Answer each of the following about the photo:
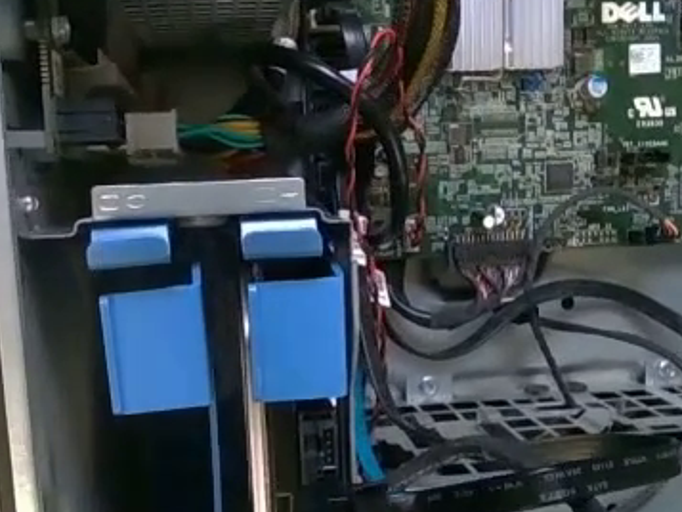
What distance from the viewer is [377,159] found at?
257mm

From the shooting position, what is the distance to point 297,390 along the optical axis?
0.161 m

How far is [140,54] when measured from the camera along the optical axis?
27.0 centimetres

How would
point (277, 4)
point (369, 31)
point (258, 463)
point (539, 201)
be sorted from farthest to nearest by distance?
point (539, 201) → point (369, 31) → point (277, 4) → point (258, 463)

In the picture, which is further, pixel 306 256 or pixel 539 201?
pixel 539 201

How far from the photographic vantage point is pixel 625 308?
13.03 inches

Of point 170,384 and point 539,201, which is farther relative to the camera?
point 539,201

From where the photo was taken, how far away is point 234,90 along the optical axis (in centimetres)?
28.3

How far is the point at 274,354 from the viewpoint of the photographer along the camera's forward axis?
0.523 feet

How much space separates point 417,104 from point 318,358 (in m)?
0.108

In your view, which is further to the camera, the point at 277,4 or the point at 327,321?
the point at 277,4

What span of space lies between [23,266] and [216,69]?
15.5 cm

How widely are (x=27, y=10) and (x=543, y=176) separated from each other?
8.36 inches

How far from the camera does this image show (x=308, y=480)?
16.8 cm

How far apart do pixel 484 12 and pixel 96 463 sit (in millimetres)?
212

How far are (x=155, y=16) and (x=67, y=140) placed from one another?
0.242 feet

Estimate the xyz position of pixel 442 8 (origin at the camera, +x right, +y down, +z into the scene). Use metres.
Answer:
(0.030, -0.073, 0.230)

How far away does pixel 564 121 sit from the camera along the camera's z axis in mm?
308

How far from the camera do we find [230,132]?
22.8 cm

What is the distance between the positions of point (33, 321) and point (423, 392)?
0.200 meters

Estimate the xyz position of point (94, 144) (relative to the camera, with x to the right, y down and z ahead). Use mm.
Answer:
(-56, -26, 170)

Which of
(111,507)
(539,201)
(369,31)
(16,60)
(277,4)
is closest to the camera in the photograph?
(16,60)

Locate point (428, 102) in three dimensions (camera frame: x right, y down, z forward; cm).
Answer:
(3.3, -5.9, 29.8)
